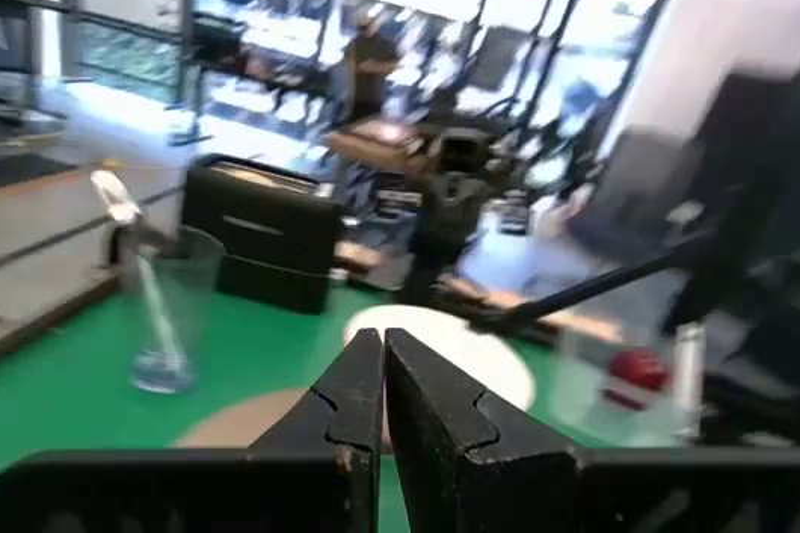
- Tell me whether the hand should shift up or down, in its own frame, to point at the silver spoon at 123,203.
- It's down.
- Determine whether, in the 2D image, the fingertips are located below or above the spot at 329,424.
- In the 2D image, the fingertips are above the spot at 329,424.
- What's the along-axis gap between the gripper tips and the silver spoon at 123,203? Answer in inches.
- 13 inches or so.
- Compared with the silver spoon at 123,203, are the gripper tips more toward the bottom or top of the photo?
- The gripper tips are nearer the bottom of the photo than the silver spoon at 123,203.
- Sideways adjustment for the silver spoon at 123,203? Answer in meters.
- Probably 0.21 meters left.
